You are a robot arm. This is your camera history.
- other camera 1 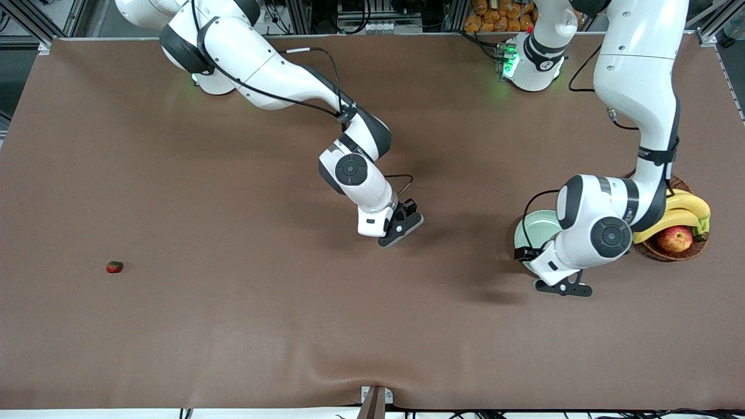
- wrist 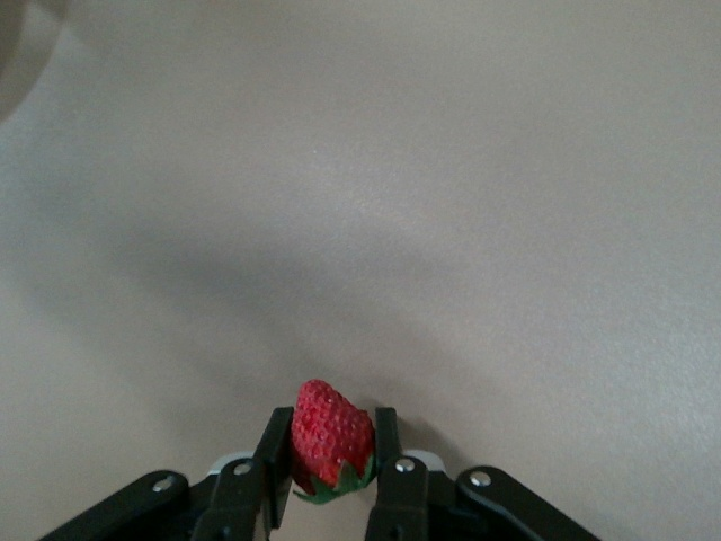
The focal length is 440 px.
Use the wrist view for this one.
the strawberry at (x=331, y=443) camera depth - 132 millimetres.
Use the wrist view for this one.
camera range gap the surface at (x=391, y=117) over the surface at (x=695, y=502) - 43 millimetres.
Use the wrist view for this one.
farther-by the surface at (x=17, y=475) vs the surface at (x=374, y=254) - 30 millimetres.
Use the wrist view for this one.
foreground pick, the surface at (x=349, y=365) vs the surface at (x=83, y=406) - The surface at (x=349, y=365).
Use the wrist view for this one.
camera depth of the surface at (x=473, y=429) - 162 millimetres.
